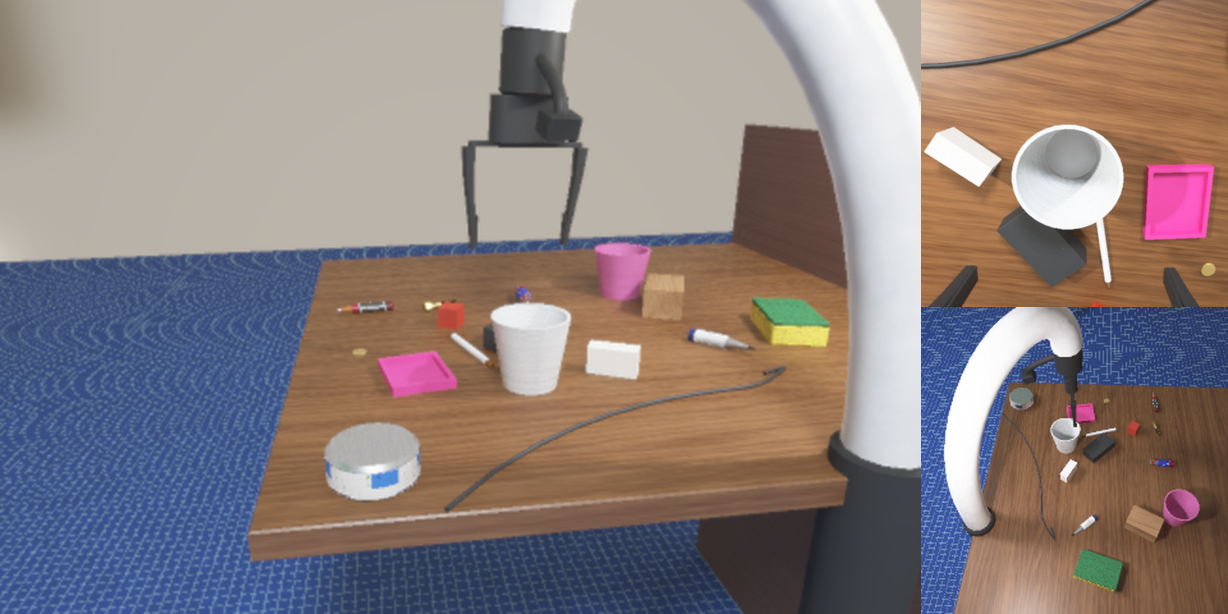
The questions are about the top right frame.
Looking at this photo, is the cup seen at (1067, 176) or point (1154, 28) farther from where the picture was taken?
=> The cup seen at (1067, 176) sits farther back.
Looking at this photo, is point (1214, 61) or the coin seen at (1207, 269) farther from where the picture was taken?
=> The coin seen at (1207, 269) sits farther back.
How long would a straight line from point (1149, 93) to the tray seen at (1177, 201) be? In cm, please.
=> That's roughly 13.5 centimetres.
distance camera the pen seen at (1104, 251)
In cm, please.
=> Around 32.5 centimetres.
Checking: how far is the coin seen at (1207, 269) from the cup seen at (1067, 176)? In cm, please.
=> 22.9 centimetres
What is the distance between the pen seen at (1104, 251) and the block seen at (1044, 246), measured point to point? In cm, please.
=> About 7.8 centimetres, straight-line.
